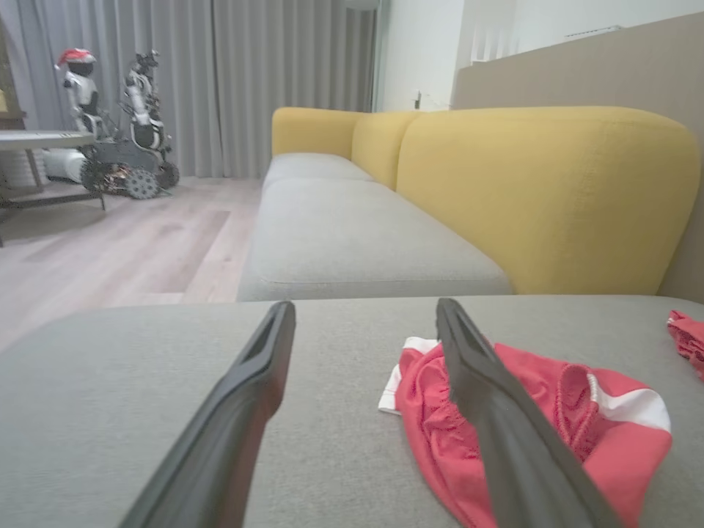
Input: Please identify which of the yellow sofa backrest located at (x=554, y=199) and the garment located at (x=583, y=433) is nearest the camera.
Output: garment
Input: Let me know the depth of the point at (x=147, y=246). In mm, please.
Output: 1718
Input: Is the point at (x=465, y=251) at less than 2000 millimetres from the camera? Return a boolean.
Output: true
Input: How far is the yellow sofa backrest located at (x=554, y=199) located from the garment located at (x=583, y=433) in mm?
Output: 586
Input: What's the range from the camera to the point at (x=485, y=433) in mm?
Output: 73
